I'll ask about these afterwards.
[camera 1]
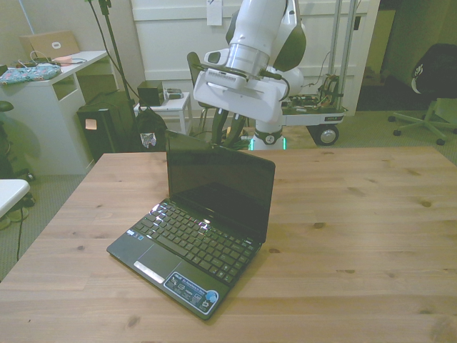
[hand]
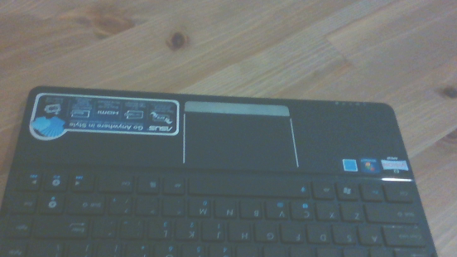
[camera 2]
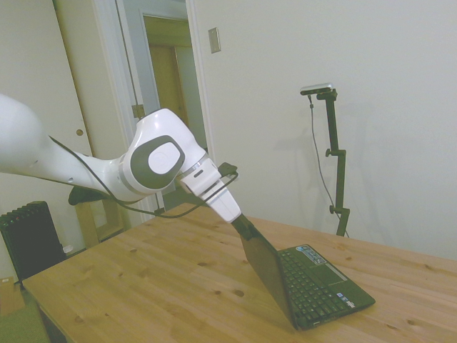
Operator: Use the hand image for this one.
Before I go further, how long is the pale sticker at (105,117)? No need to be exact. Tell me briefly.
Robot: My estimate is 11 centimetres.
